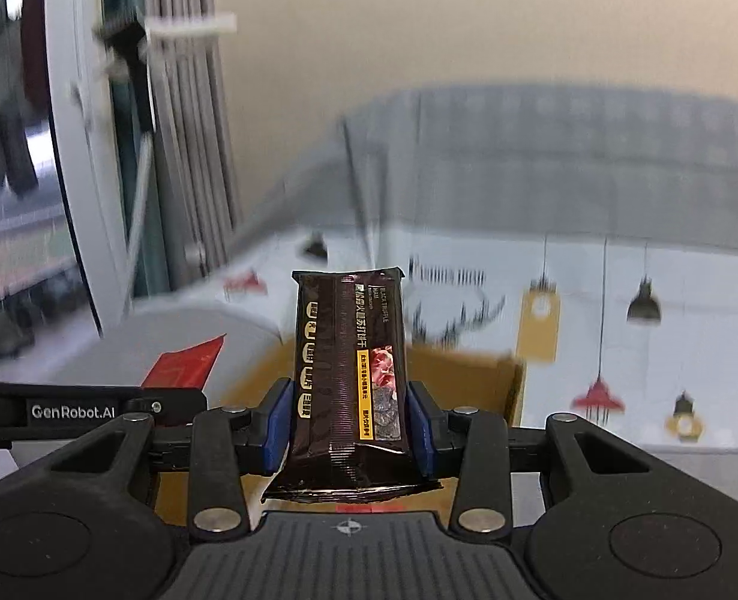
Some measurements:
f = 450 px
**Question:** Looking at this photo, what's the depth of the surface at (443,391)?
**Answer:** 518 mm

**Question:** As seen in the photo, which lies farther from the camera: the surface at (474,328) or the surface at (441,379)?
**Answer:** the surface at (474,328)

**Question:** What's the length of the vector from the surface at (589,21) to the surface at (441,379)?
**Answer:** 697 mm

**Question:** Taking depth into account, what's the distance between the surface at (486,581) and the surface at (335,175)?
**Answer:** 793 mm

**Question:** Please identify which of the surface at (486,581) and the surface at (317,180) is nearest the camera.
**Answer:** the surface at (486,581)

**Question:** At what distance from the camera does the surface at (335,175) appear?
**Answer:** 792 mm

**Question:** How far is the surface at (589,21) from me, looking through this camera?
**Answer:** 640 mm

